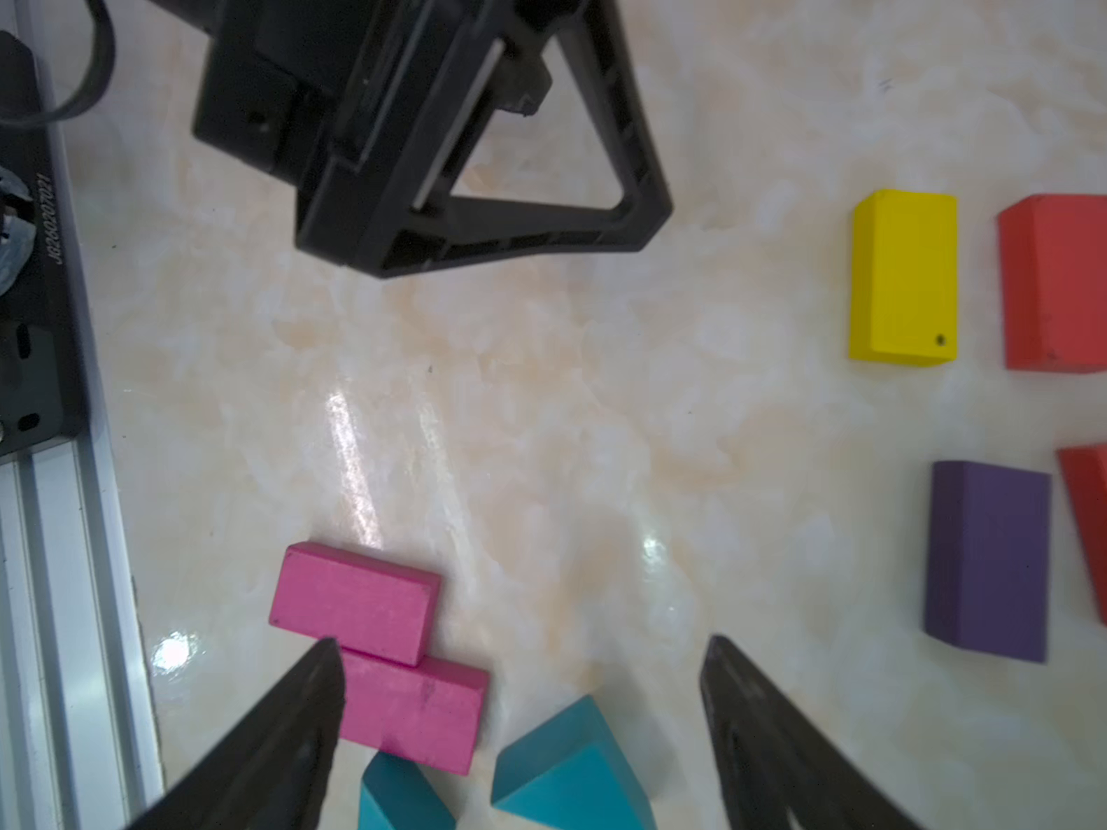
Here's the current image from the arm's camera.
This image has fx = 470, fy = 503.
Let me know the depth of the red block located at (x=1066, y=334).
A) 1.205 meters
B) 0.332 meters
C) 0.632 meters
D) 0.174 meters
D
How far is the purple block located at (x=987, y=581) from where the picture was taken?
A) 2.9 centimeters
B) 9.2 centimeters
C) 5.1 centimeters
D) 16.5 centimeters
D
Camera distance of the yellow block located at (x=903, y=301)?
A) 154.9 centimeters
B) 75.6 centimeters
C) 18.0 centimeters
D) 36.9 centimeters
C
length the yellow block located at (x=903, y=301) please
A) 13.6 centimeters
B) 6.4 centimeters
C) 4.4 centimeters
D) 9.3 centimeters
B
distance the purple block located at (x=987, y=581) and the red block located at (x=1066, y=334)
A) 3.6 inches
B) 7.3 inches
A
